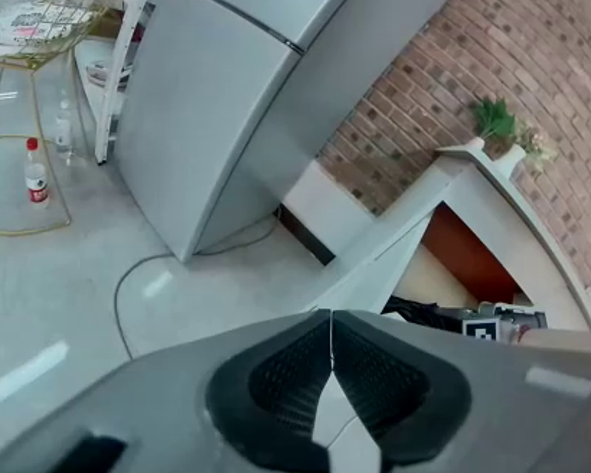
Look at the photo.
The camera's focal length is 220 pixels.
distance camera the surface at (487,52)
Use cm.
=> 42.9 cm
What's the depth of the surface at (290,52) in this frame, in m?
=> 0.271 m
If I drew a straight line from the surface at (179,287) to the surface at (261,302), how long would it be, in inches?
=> 10.8 in
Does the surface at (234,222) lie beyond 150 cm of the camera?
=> nope
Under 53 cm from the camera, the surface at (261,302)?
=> nope
